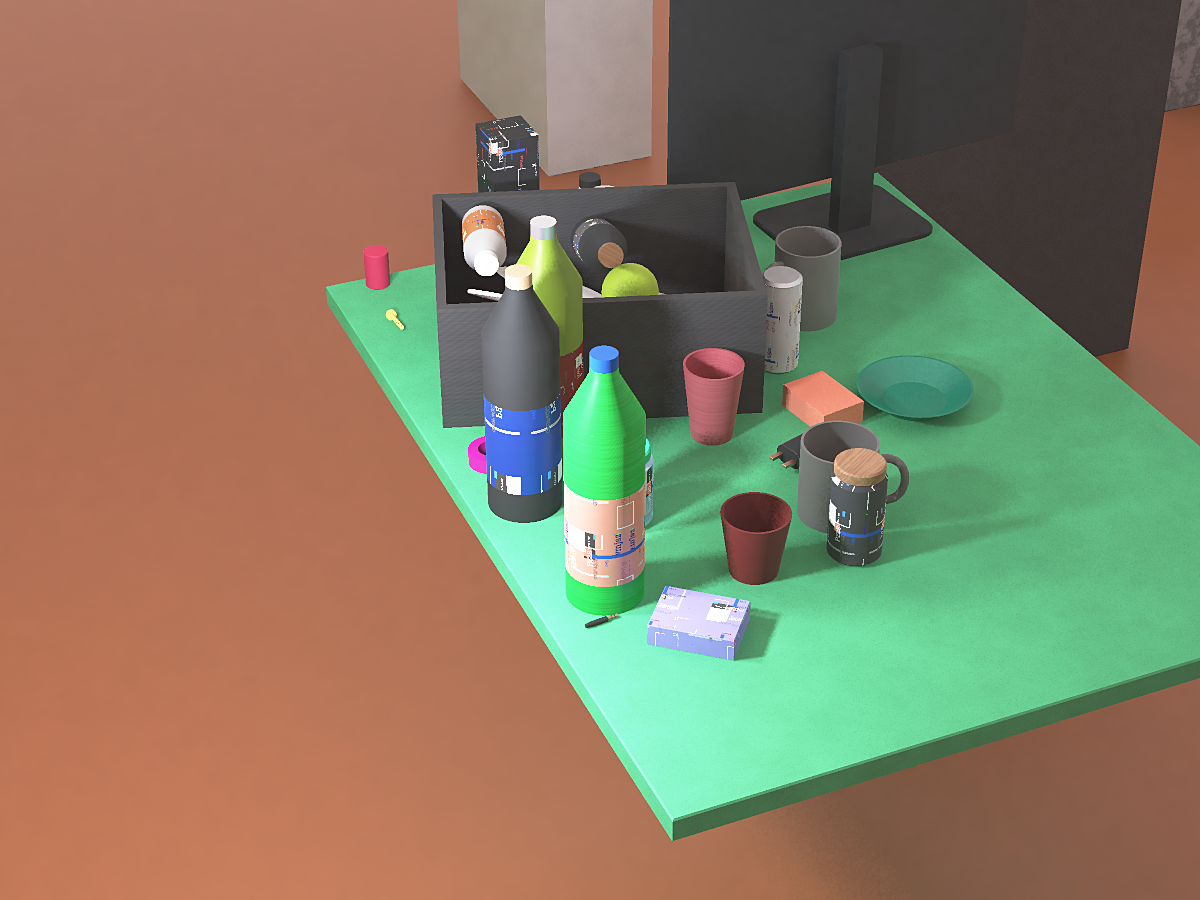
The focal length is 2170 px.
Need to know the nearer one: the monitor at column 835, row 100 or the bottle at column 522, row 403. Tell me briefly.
The nearer one is the bottle.
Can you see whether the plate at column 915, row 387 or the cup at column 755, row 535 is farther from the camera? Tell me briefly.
The plate lies farther out.
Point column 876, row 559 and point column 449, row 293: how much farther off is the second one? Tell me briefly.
1.5 feet behind.
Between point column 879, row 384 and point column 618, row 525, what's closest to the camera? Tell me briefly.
Point column 618, row 525, I think.
